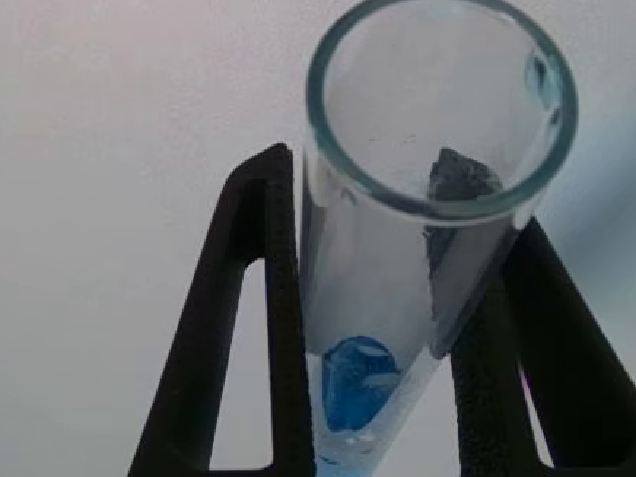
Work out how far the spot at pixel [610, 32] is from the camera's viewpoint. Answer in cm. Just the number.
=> 20.1
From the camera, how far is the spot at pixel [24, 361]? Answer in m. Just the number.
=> 0.356
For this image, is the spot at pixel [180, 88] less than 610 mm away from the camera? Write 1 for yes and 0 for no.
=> 1
